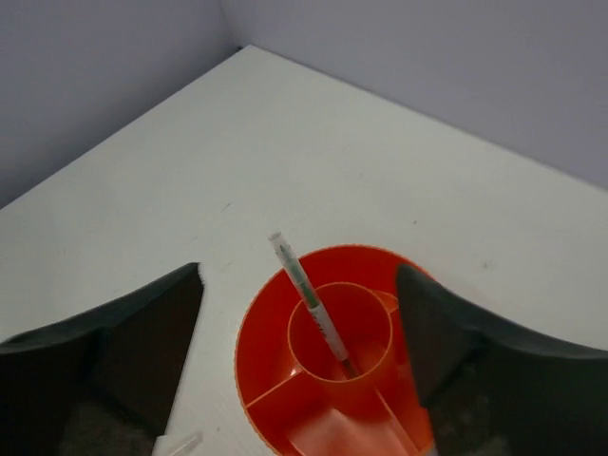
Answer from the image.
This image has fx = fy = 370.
> Distance of the central cup at (x=366, y=328) from the lens?
[A] 12.3 cm
[B] 26.9 cm
B
> Let me know the depth of the orange tub at (x=266, y=366).
[A] 15.6 cm
[B] 8.8 cm
[C] 27.4 cm
C
> How far off is the grey pen at (x=308, y=299) from whoever took this picture?
[A] 35.6 cm
[B] 22.5 cm
B
> In this image, which is closer: the spot at (x=332, y=36) or the spot at (x=191, y=67)?
[A] the spot at (x=191, y=67)
[B] the spot at (x=332, y=36)
B
> What distance is there between the spot at (x=69, y=91) and the central cup at (x=366, y=328)?
[A] 125.3 cm
[B] 14.1 cm
[C] 60.6 cm
[D] 29.3 cm
C
> what depth is the spot at (x=51, y=253) at
[A] 47.7 cm
[B] 96.0 cm
[C] 193.3 cm
A
> Any idea how far the orange tub at (x=266, y=366) is from the grey pen at (x=308, y=299)?
[A] 19.7 cm
[B] 12.8 cm
[C] 8.3 cm
[D] 5.4 cm
C
> Estimate depth: the spot at (x=69, y=91).
[A] 58.9 cm
[B] 40.9 cm
A
